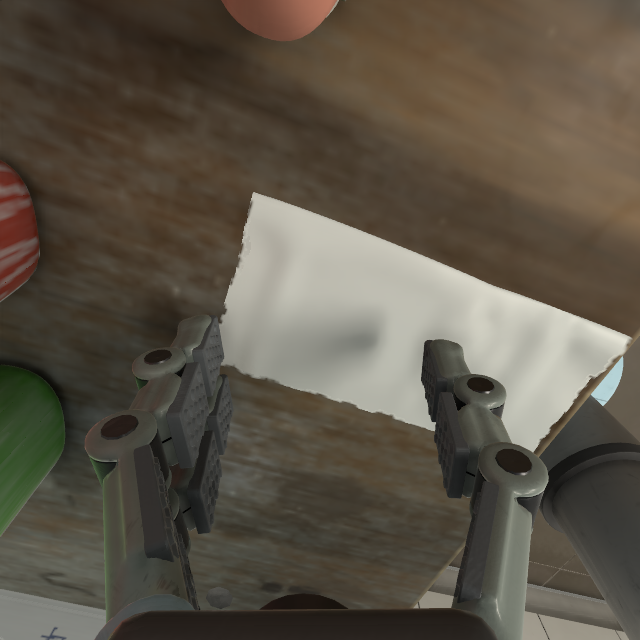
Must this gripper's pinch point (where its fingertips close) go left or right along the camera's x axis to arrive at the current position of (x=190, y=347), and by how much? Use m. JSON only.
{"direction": "left", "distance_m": 0.041}

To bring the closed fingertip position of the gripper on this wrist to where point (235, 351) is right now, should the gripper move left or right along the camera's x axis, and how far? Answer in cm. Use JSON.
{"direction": "left", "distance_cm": 4.0}

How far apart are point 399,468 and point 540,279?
0.398ft

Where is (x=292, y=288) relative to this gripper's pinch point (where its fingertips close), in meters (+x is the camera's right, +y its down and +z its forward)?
(-0.013, -0.033, 0.018)

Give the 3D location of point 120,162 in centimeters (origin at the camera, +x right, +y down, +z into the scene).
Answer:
(-7.3, -5.8, 14.2)

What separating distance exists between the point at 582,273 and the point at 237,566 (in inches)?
10.21

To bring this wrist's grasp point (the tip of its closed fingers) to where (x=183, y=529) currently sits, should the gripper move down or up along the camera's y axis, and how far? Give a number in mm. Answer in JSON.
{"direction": "down", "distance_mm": 36}

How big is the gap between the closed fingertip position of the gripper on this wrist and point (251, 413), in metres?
0.068

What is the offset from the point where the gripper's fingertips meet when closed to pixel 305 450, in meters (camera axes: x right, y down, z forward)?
(-0.009, 0.050, 0.062)

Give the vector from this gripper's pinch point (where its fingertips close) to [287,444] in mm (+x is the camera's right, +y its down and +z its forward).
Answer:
(-19, 46, 60)

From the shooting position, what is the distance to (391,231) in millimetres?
155

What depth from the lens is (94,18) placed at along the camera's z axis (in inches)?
4.84

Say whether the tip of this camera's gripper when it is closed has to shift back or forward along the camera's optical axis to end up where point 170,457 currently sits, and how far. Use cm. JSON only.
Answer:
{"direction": "back", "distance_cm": 4.5}

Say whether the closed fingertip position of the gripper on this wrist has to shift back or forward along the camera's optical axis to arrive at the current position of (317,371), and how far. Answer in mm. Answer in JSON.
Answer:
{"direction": "forward", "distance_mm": 39}

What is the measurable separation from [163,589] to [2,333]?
0.167 m

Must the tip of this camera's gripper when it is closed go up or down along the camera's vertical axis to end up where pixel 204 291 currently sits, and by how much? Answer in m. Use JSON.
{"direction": "up", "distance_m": 0.032}

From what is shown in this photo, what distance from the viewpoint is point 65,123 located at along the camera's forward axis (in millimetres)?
136

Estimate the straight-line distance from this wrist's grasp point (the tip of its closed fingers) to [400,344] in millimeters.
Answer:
49

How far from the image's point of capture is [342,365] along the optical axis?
18.2 cm

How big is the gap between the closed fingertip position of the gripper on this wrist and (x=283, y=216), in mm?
61
